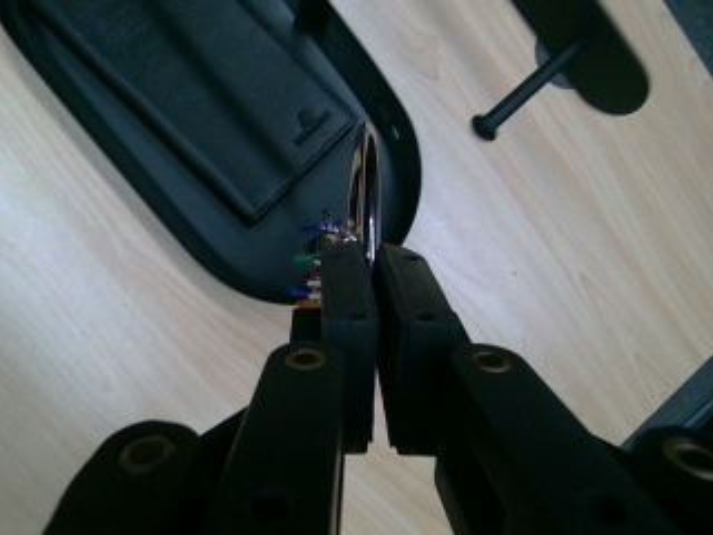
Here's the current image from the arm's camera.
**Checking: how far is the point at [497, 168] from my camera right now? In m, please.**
About 0.34 meters

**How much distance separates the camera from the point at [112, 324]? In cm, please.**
About 29 centimeters

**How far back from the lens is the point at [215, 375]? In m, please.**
About 0.30 meters

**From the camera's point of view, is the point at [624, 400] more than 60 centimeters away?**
No

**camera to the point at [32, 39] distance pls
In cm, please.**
About 27 centimeters

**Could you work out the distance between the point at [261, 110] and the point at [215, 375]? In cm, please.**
About 17 centimeters

